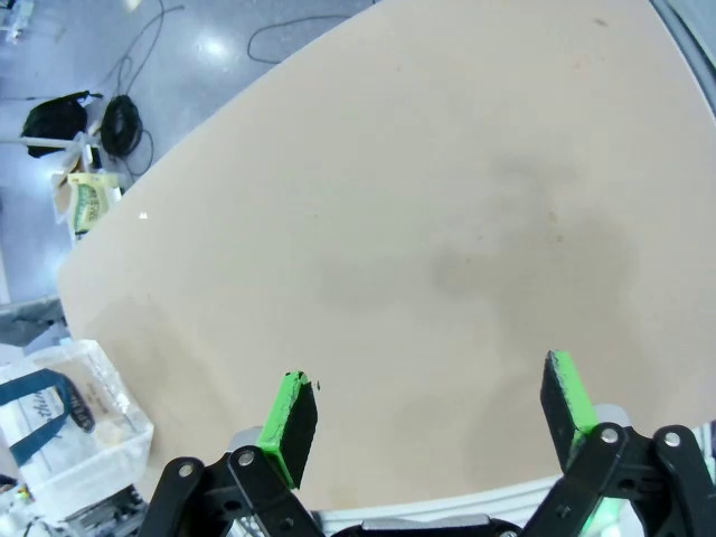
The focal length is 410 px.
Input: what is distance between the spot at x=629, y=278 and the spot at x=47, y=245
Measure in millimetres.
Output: 3454 millimetres
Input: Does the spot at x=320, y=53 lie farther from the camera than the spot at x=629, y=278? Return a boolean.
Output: true
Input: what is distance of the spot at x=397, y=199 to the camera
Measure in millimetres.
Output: 449 millimetres
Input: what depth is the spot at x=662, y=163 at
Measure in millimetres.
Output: 327 millimetres
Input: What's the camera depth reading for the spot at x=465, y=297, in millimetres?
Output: 425 millimetres
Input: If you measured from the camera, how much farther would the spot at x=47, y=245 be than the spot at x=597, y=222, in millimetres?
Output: 2185 millimetres
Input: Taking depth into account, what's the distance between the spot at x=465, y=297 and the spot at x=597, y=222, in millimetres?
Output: 163 millimetres
